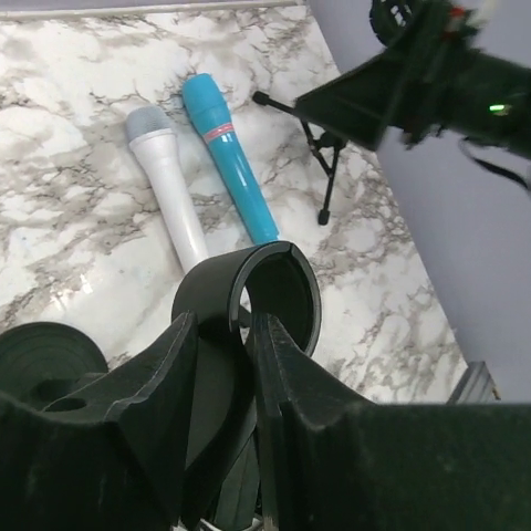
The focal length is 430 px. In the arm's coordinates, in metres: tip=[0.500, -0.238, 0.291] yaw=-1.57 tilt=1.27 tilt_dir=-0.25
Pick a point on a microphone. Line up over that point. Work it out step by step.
Microphone: pixel (206, 105)
Where the gripper would land: (224, 326)
Error right in the image ≈ 0.127 m, ignoring height (the point only appears left of the landing spot because of the viewpoint)
Error up in the image ≈ 0.290 m
Image right, in the arm's axes = (cos(yaw), sin(yaw)) = (cos(-1.57), sin(-1.57)) = (0.001, -1.000)
Image up, in the arm's axes = (-sin(yaw), cos(yaw)) = (1.000, 0.001)
Move = error right · image right + error up · image up = 0.127 · (0.001, -1.000) + 0.290 · (1.000, 0.001) = (0.290, -0.127) m
Target = tip + move = (0.500, -0.238) + (0.290, -0.127) = (0.790, -0.365) m
Length of the move = √(0.290² + (-0.127)²) = 0.317 m
Lined up to begin with (within 0.02 m)? 0.317 ≥ 0.02, so no
